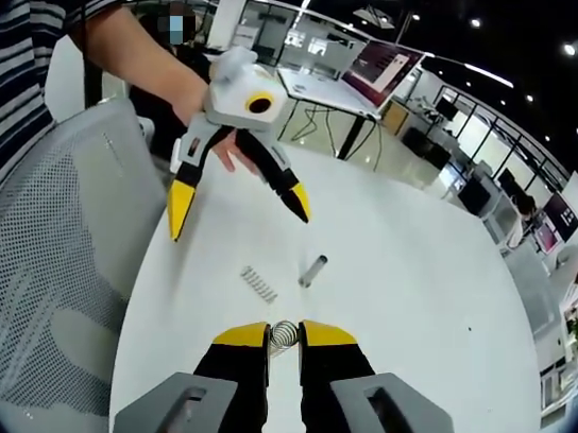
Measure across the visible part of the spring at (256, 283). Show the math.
True span ~ 5.4 cm
Edge pixels: (243, 269), (273, 300)
Span in the image = sqrt((273 - 243)**2 + (300 - 269)**2) = 43 px
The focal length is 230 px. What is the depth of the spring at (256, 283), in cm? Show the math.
Depth = focal length * true span / span in the image = 230 * 5.4 / 43 = 28.9 cm
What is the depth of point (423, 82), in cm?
376.8
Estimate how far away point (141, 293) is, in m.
0.21
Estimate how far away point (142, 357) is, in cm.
16.8
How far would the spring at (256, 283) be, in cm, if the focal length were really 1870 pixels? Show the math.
Depth = focal length * true span / span in the image = 1870 * 5.4 / 43 = 234.8 cm
